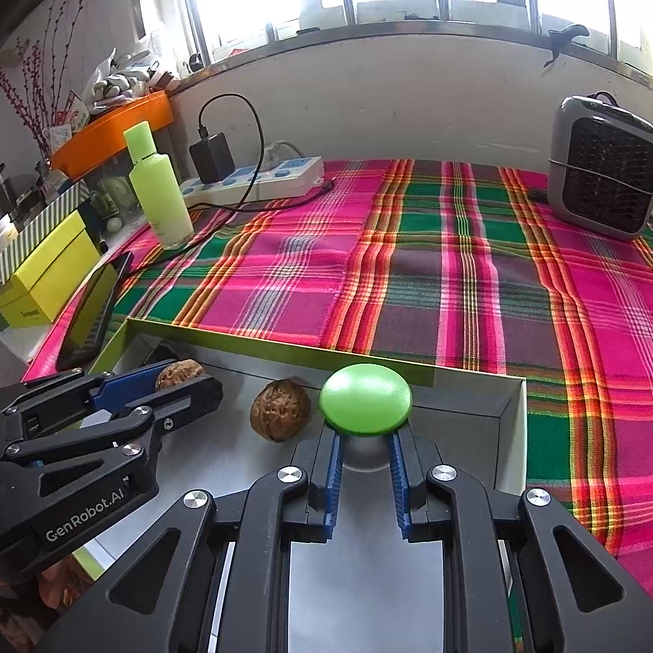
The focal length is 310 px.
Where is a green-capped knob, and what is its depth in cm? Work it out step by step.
Pixel: (362, 400)
Opposite edges: (319, 400), (411, 400)
Size in pixels = 411 - 319 = 92 px
Actual size ≈ 3.3 cm
Distance from the camera = focal length * actual size / size in pixels = 310 * 3.3 / 92 = 11.1 cm
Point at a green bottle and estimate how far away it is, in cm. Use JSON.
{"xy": [153, 180], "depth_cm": 23.7}
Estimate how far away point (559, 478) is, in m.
0.112
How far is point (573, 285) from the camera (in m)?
0.189
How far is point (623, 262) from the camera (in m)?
0.201
